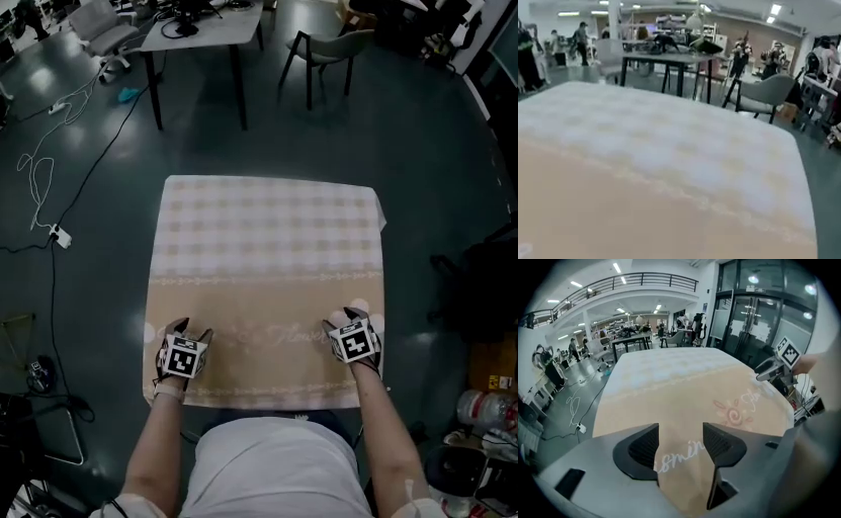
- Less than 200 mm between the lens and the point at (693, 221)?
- yes
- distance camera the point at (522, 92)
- 2694 mm
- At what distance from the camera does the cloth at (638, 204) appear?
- 164 mm
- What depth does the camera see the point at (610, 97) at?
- 435 mm
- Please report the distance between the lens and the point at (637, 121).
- 330 mm
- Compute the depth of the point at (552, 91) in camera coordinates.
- 473 mm
